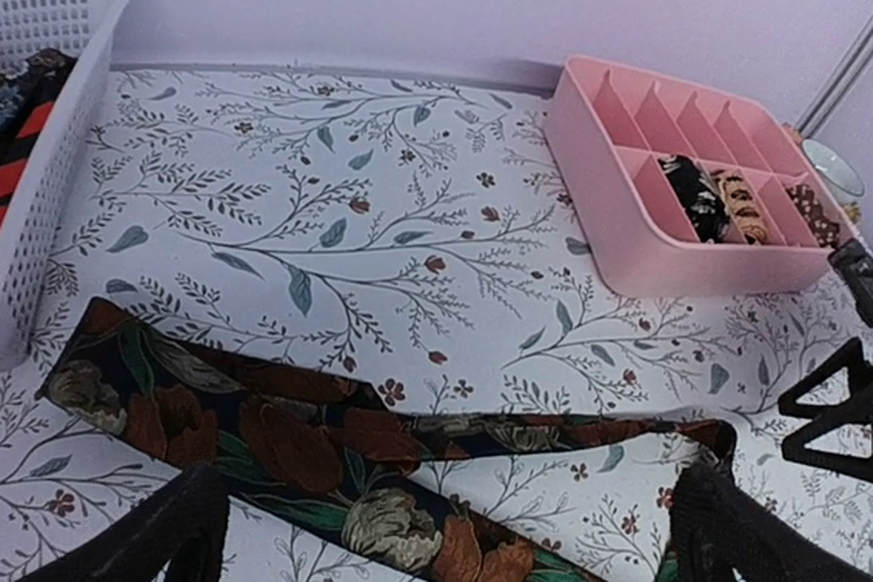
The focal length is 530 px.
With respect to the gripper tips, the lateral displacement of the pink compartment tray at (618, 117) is 16.0 cm to the right.
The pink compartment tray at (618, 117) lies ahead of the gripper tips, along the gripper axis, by 41.5 cm.
